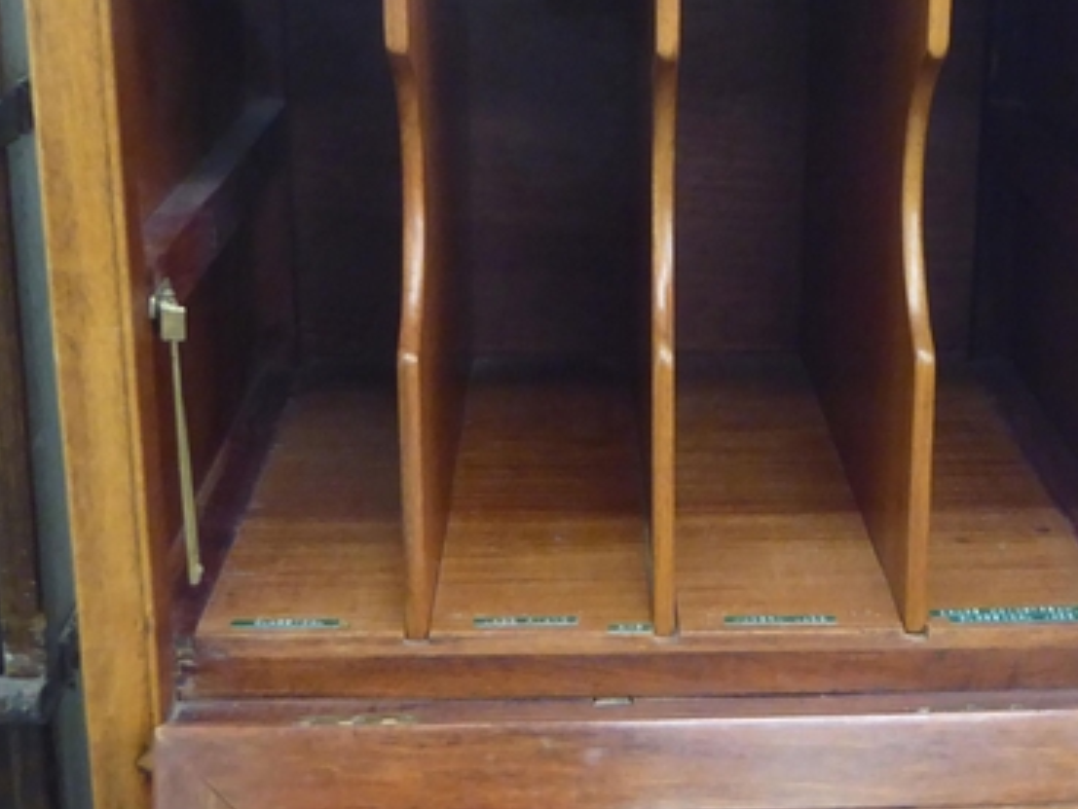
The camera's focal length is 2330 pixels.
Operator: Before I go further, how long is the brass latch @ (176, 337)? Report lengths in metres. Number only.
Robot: 0.129
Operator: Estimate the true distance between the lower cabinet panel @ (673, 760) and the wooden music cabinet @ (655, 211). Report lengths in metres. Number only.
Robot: 0.236
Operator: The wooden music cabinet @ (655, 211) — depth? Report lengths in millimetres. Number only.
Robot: 1006
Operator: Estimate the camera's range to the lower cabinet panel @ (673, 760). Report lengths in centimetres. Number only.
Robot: 99.9
